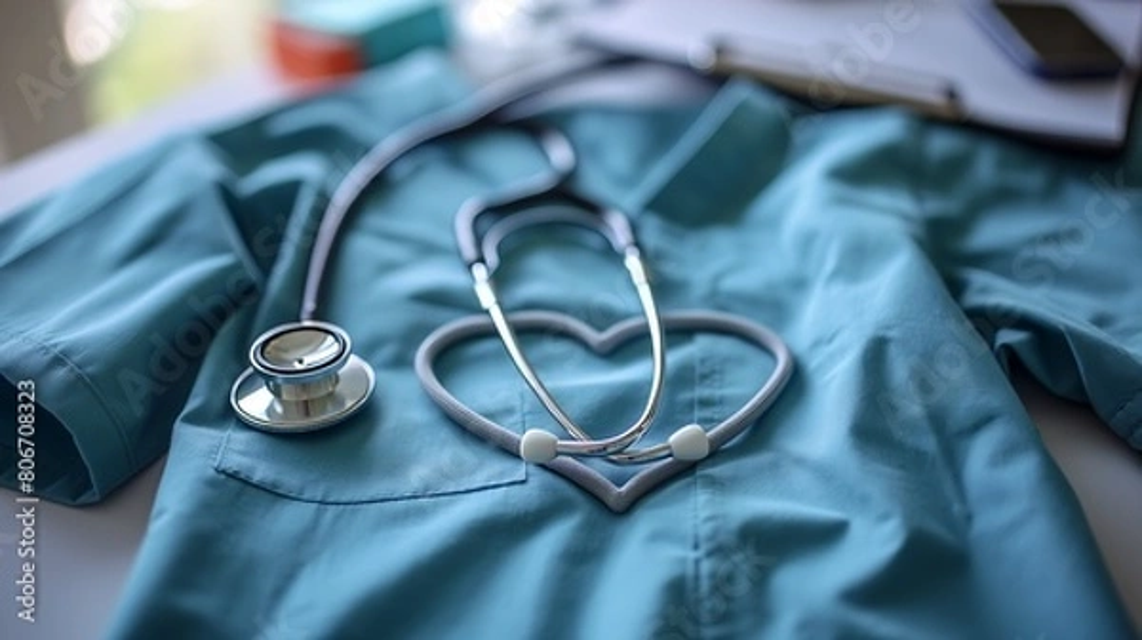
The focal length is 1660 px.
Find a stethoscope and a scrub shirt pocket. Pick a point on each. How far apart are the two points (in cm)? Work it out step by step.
Stethoscope: at (345, 383), depth ≈ 55.9 cm
Scrub shirt pocket: at (379, 452), depth ≈ 54.1 cm
Difference in the image plane ≈ 2.6 cm
Depth difference = 55.9 - 54.1 = 1.8 cm
Straight-line distance = √(difference in the image plane² + depth difference²) = √(2.6² + 1.8²) = 3.2 cm
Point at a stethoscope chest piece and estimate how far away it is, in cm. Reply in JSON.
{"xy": [301, 380], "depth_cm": 53.8}
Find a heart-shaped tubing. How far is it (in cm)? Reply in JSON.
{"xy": [606, 345], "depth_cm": 58.4}
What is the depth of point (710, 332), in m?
0.587
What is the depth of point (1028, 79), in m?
0.720
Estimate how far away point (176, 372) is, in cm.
56.7
